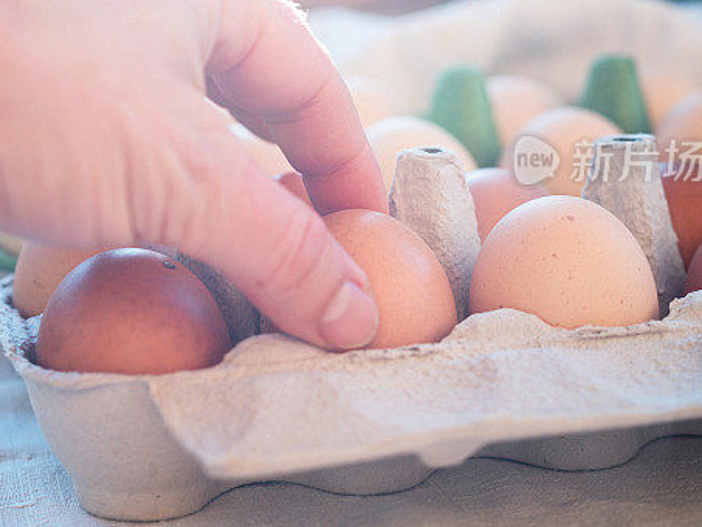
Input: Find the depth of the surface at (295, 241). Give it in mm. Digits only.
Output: 357
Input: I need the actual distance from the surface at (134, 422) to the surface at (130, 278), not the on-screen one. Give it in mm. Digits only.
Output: 37
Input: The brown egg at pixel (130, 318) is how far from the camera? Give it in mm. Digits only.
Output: 378
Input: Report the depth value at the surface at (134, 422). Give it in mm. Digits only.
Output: 371
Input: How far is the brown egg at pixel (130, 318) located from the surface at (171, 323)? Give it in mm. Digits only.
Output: 10
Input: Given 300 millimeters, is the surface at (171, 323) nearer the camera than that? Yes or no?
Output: No
